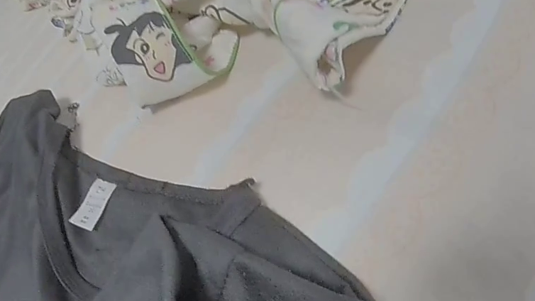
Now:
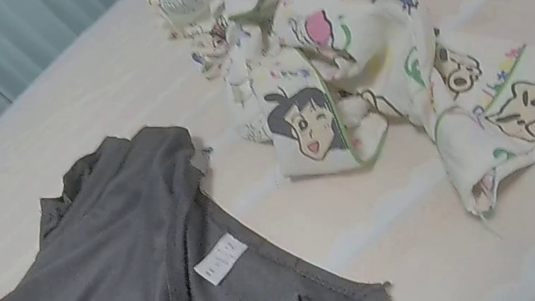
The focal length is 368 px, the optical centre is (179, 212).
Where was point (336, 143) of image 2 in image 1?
[181, 58]
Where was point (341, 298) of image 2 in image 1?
[207, 207]
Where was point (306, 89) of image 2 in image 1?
[145, 15]
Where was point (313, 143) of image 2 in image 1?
[159, 64]
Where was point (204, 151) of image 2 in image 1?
[70, 108]
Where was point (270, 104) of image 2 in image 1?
[111, 36]
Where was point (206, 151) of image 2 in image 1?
[73, 108]
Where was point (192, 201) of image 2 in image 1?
[59, 156]
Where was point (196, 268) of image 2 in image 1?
[71, 220]
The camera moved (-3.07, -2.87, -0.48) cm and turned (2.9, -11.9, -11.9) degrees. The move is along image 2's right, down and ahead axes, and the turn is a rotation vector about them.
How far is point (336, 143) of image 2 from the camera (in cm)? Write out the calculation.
Same point in image 1: (181, 58)
Lens distortion: too large to triangulate
Depth ≈ 19.0 cm
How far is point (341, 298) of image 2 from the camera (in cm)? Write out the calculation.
Same point in image 1: (207, 207)
Lens distortion: too large to triangulate
Depth ≈ 16.6 cm
